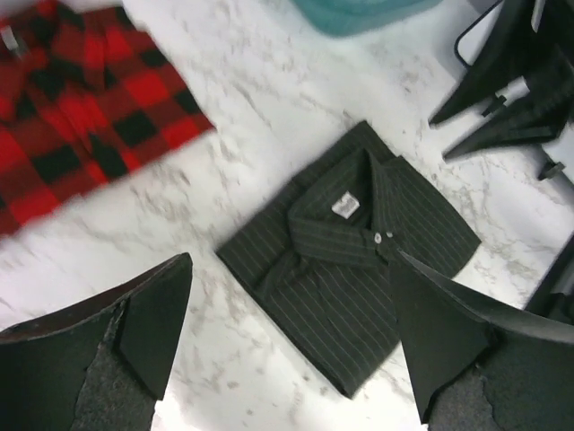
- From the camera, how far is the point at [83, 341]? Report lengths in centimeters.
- About 7.3cm.
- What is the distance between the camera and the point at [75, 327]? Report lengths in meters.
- About 0.073m.
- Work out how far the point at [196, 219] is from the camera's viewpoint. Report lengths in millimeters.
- About 411mm.
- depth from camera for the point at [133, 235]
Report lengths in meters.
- About 0.386m.
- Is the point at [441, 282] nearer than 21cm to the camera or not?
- Yes.
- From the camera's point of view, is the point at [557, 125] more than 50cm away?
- No.
